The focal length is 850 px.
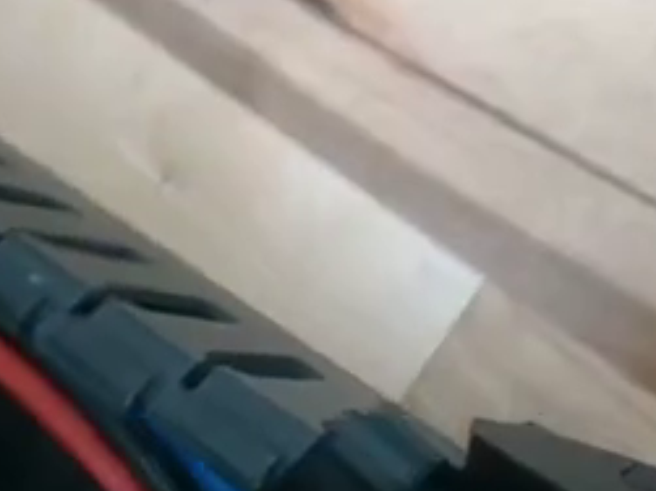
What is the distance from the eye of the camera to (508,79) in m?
0.118

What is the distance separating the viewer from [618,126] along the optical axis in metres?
0.113

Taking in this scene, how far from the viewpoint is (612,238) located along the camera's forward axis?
0.368 feet

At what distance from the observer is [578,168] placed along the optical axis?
11.4 cm

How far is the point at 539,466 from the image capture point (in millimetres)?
74

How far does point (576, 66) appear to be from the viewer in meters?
0.115

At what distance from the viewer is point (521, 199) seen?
0.383 ft

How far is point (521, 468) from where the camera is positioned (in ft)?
0.246

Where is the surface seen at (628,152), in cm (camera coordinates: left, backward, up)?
(-4.0, -11.2, 1.2)

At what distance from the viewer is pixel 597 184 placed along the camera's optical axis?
11.3 cm
